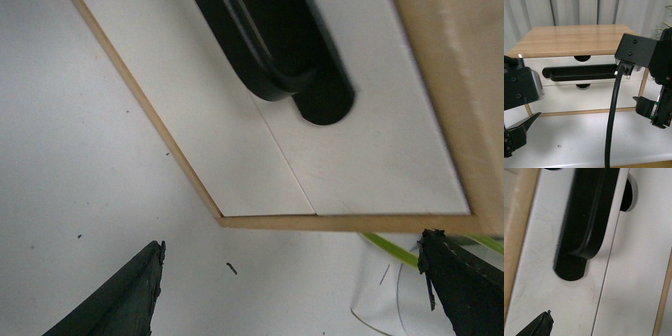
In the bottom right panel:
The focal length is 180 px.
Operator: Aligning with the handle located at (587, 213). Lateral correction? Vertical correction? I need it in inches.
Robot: 0.8 in left / 1.6 in up
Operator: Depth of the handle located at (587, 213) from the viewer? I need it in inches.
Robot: 5.1 in
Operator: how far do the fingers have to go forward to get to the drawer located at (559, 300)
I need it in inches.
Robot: 1.6 in
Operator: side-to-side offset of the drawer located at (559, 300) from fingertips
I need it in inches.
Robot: 1.8 in left
